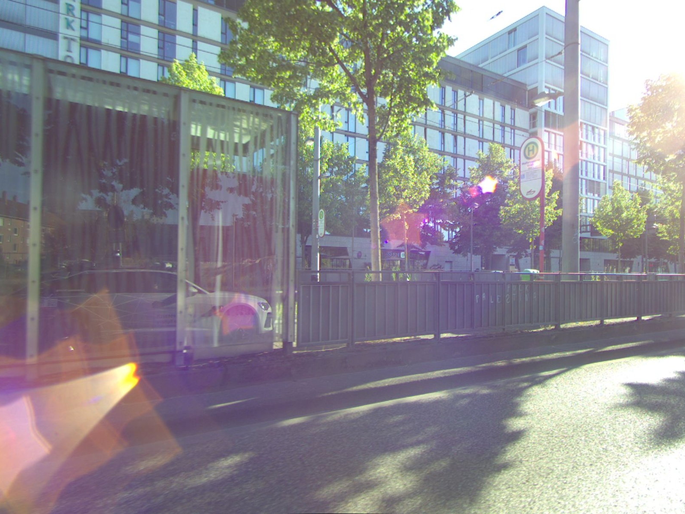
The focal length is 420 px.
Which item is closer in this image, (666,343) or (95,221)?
(95,221)

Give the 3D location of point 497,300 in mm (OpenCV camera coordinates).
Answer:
(2474, 662, 6740)

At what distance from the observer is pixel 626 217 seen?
30.0 metres

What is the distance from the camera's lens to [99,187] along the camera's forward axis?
4.00 meters

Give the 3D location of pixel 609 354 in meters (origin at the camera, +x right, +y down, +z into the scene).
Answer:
(4.37, 1.53, 6.88)

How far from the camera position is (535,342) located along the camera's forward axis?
273 inches

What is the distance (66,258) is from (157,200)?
95cm

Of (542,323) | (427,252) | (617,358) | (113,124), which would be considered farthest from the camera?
(427,252)

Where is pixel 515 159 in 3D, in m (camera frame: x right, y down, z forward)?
(3.45, -1.86, 8.43)

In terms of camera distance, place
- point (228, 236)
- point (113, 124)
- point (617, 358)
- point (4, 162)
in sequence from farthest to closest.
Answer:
point (617, 358)
point (228, 236)
point (113, 124)
point (4, 162)

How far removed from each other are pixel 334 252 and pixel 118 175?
143 feet

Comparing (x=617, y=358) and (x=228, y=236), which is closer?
(x=228, y=236)

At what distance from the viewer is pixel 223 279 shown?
4.61m

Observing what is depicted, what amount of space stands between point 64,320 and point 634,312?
1009cm

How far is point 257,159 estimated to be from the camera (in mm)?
5471

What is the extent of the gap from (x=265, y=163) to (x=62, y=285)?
7.70 feet

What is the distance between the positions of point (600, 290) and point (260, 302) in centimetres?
700

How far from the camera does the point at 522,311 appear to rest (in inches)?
275

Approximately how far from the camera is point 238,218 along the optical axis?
4725 mm

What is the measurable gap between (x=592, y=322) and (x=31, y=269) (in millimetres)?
8512

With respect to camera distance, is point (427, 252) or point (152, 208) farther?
point (427, 252)

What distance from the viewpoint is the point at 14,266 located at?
3.64m

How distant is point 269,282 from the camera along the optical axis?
4907mm
